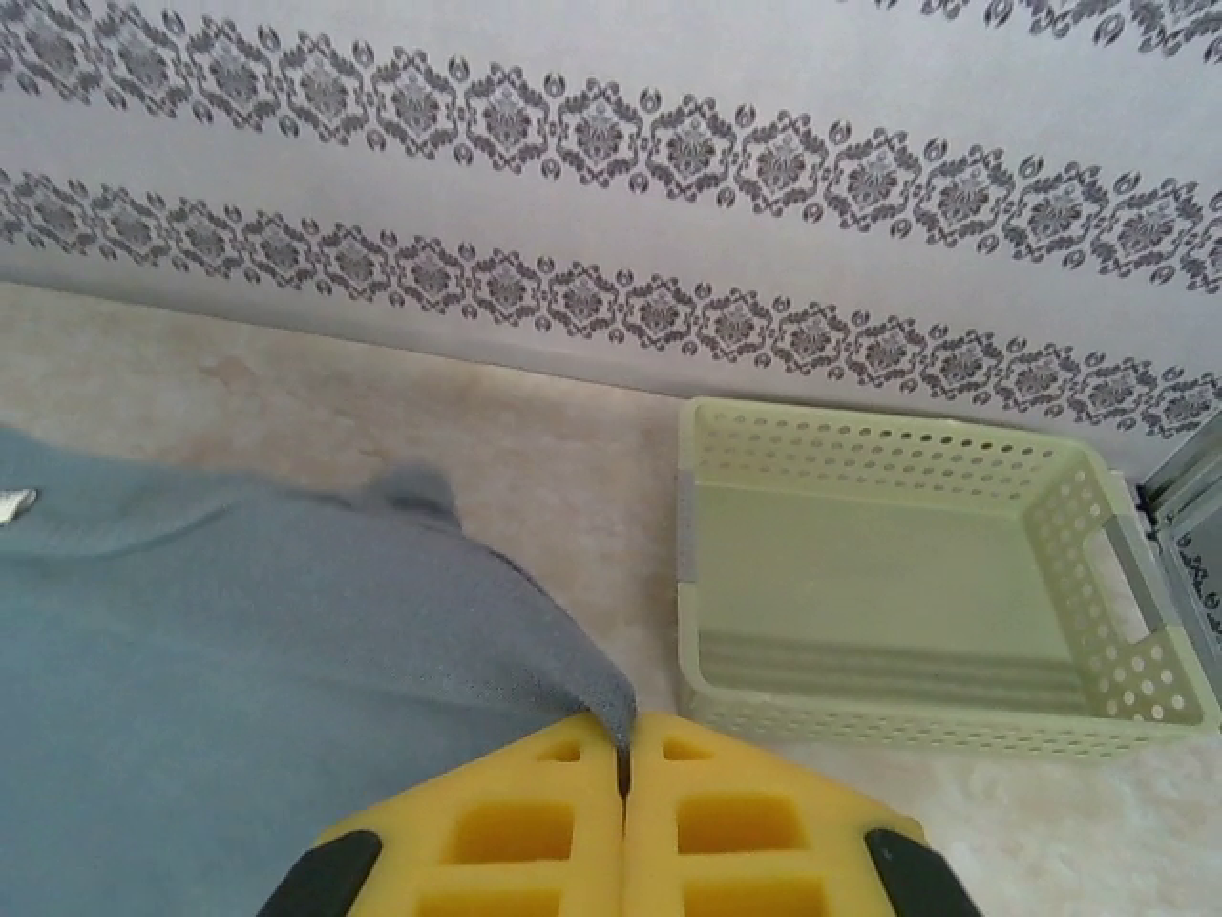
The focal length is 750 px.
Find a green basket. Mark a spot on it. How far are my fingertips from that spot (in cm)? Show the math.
Where the fingertips would meet: at (616, 750), depth ≈ 9.3 cm
Green basket: at (879, 432), depth ≈ 52.4 cm
Forward = object depth - fingertip depth = 52.4 - 9.3 = 43.1 cm
Right of the fingertips ≈ 18.6 cm
Down from the fingertips ≈ -5.9 cm
Total distance = √(forward² + right² + down²) = √(43.1² + 18.6² + (-5.9)²) = 47.3 cm
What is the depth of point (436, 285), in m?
0.59
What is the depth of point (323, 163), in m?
0.52
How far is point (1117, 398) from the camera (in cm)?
58.2
